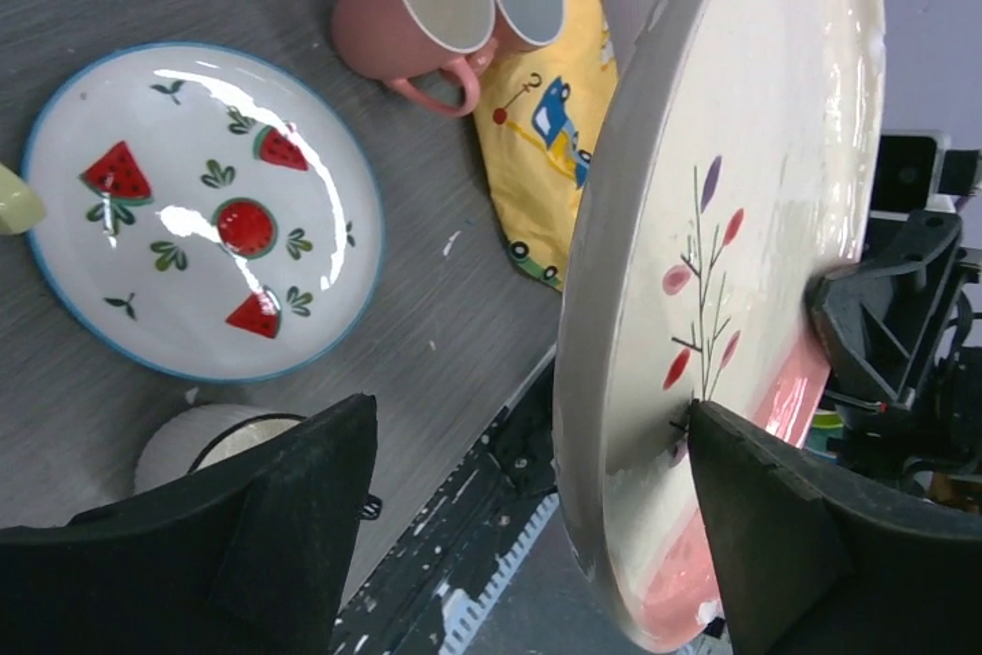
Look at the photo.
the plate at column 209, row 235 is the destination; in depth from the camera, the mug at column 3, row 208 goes farther
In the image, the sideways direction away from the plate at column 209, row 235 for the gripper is right.
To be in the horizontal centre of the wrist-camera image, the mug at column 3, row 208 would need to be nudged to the right.
